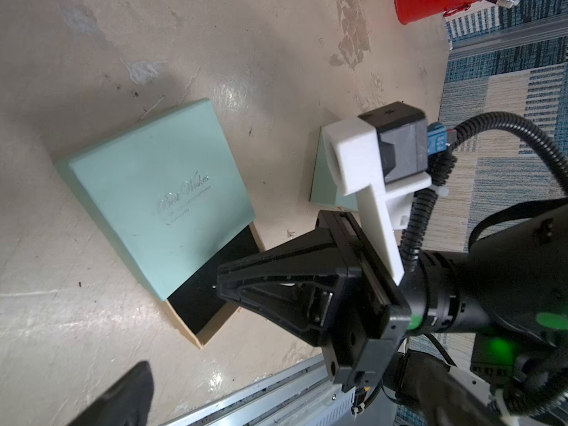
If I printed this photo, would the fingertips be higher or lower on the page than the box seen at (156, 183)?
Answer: lower
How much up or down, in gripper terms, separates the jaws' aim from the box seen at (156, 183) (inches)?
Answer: up 1.4 inches
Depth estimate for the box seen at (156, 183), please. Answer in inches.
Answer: 5.9 inches
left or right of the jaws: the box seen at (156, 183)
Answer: left
